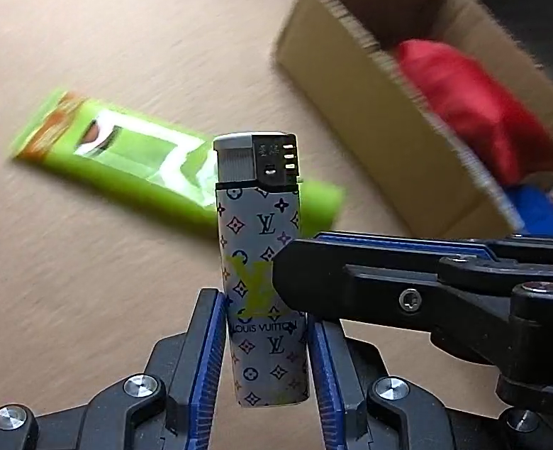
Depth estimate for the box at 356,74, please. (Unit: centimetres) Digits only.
21.3
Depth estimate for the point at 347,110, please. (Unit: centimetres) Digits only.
23.2
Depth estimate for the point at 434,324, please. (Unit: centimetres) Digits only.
8.3
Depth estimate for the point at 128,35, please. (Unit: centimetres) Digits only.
23.6
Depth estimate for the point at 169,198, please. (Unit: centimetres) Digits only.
18.6
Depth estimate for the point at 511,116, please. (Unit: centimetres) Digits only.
22.8
